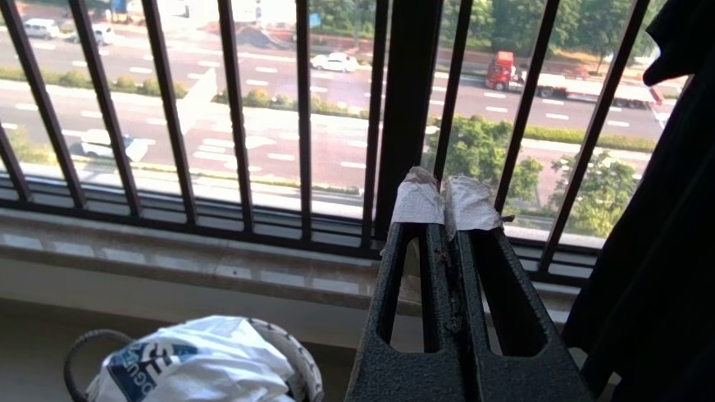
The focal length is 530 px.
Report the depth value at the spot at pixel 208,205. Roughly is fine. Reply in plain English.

Its depth is about 48 in.

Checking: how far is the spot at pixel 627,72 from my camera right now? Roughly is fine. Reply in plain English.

The spot at pixel 627,72 sits about 33 in away.

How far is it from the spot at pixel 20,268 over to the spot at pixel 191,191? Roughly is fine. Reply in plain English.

Just about 18 in.

